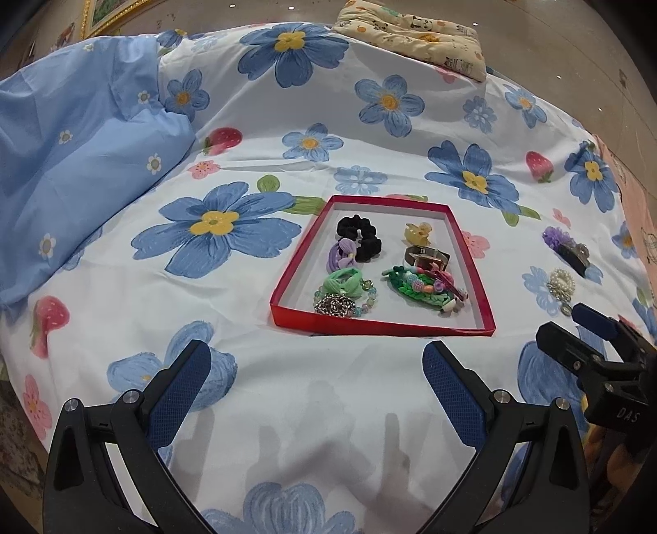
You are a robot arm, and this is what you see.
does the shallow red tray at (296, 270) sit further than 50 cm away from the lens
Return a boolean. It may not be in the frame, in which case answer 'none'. False
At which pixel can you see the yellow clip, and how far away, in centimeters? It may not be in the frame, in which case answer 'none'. (418, 233), 33 cm
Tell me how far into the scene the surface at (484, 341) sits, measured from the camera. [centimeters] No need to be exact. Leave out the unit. 17
